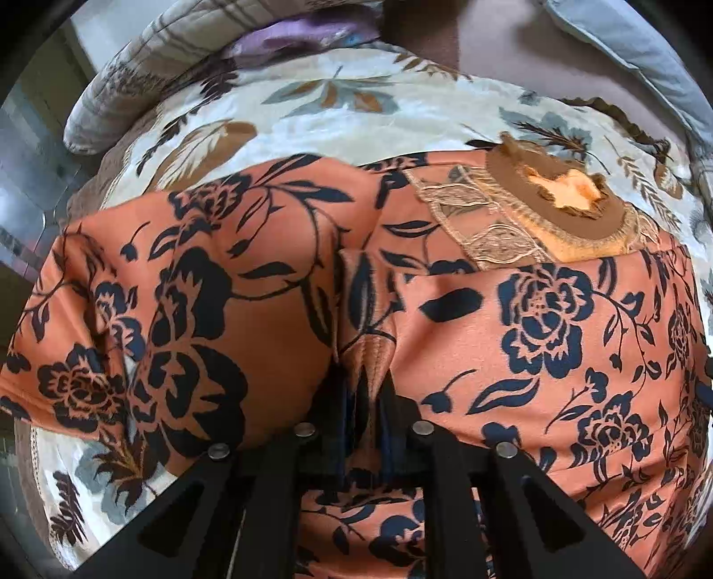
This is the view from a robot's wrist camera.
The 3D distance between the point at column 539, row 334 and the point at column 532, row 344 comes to 0.7 cm.
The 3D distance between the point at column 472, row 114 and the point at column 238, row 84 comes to 31.4 cm.
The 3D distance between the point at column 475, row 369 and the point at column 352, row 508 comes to 9.1 cm.
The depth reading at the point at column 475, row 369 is 11.6 cm.
